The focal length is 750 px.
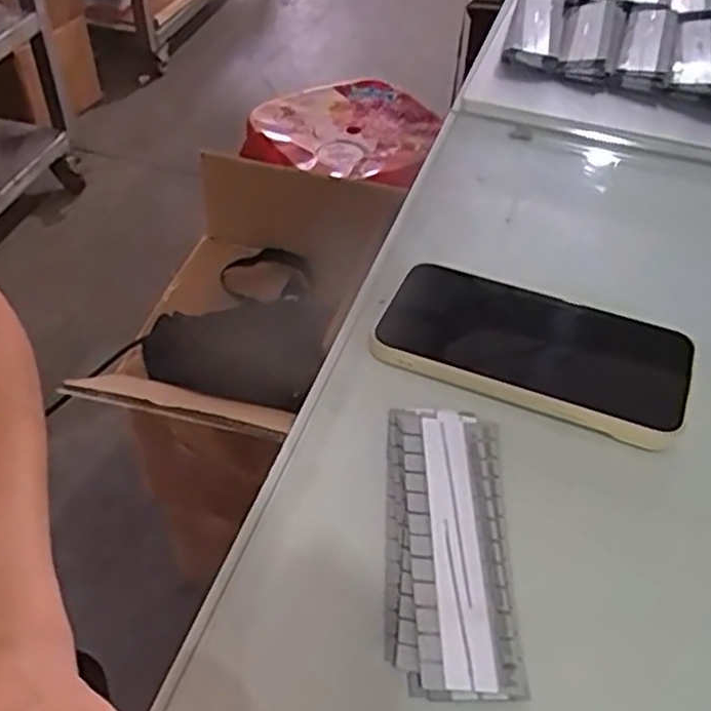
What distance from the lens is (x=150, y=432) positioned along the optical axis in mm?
898

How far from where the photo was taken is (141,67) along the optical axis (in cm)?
224.6

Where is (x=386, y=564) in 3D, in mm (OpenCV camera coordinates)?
(13, 88, 318)

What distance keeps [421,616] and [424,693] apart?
0.027m

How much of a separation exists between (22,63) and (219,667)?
77.53 inches

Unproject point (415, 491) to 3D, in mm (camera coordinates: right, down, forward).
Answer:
(26, 60, 331)

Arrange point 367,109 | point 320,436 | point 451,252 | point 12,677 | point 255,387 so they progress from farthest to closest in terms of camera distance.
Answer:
point 367,109 → point 255,387 → point 451,252 → point 320,436 → point 12,677

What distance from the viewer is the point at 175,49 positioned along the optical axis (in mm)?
2442

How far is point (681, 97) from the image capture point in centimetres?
60.1

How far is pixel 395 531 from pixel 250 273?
0.663 m

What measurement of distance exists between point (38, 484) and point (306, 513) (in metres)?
0.125

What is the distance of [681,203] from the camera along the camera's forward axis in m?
0.553

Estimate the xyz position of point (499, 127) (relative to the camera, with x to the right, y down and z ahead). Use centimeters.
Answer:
(10.7, -17.0, 56.3)

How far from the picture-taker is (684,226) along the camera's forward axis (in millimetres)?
571

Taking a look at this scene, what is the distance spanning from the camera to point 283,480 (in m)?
0.346

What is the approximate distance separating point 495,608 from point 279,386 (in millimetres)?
527

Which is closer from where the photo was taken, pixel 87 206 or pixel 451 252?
pixel 451 252

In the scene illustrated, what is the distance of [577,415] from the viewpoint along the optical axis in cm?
36.6

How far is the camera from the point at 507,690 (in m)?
0.277

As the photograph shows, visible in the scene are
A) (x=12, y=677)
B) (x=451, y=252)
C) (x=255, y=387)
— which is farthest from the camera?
(x=255, y=387)

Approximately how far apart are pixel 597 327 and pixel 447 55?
2.330 m

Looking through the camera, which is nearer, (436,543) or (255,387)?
(436,543)

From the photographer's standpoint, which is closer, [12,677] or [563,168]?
[12,677]
